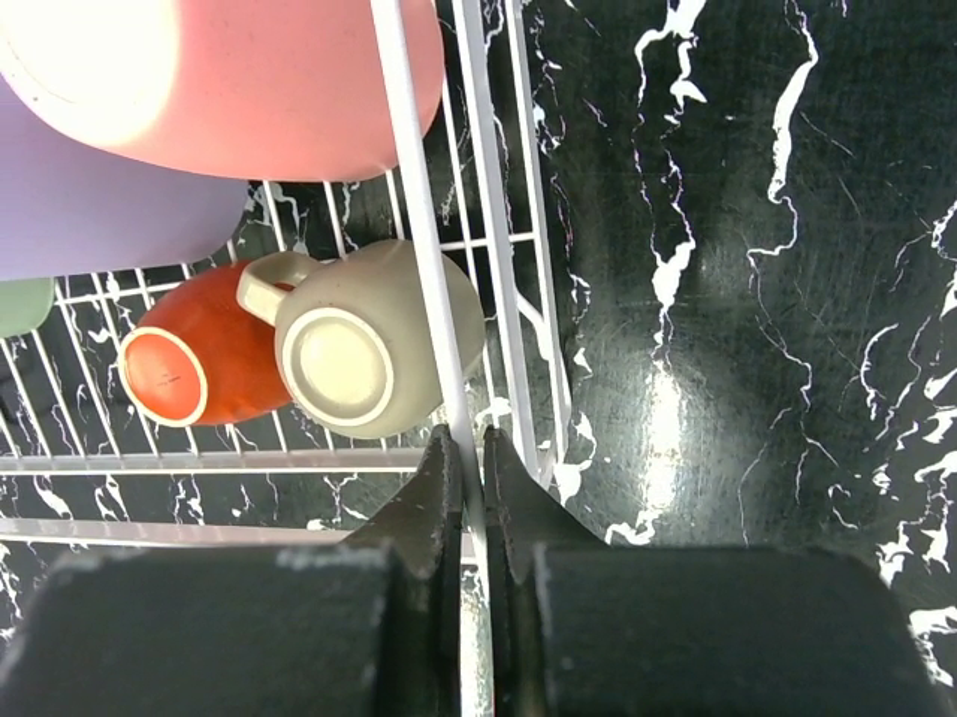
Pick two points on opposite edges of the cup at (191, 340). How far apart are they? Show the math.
Actual size ≈ 5.2 cm
Edges: (173, 291), (222, 421)
Apparent size = sqrt((222 - 173)^2 + (421 - 291)^2) = 139 px
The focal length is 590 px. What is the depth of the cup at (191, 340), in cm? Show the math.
Distance = focal length * actual size / apparent size = 590 * 5.2 / 139 = 22.1 cm
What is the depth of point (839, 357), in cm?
23.4
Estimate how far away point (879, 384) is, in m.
0.23
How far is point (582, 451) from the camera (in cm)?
28.0
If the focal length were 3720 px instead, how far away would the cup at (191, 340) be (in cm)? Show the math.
Distance = focal length * actual size / apparent size = 3720 * 5.2 / 139 = 139.2 cm
